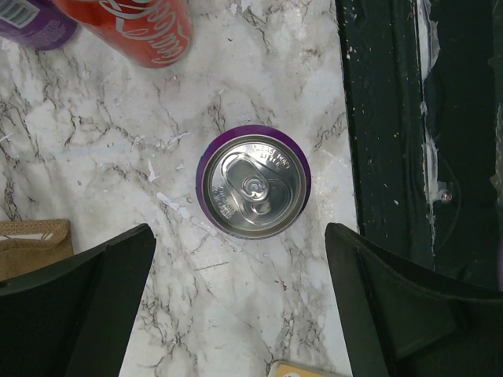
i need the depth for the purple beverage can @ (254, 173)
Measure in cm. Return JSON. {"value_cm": 15.7}
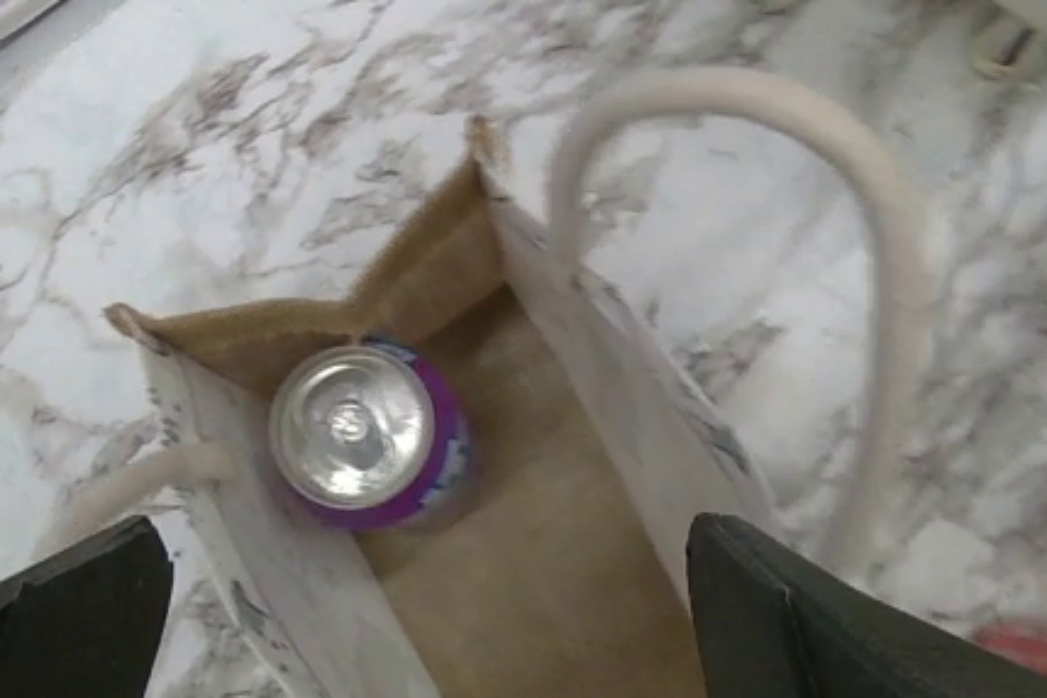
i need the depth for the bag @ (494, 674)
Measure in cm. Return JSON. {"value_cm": 40.7}
